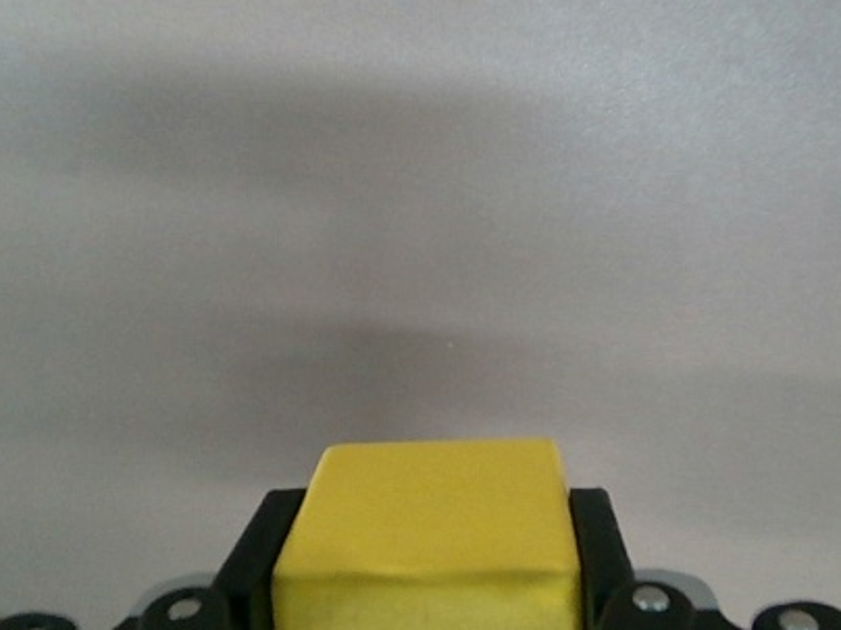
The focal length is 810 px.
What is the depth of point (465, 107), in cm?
25.4
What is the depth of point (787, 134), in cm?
25.5
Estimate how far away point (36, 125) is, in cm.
25.5
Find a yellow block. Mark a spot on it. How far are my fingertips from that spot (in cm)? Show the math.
Where the fingertips would meet: at (437, 527), depth ≈ 16.4 cm
Yellow block: at (427, 579), depth ≈ 12.7 cm
Forward = object depth - fingertip depth = 12.7 - 16.4 = -3.7 cm
Right of the fingertips ≈ 0.1 cm
Down from the fingertips ≈ -0.5 cm
Distance = sqrt(forward^2 + right^2 + down^2) = sqrt((-3.7)^2 + 0.1^2 + (-0.5)^2) = 3.7 cm
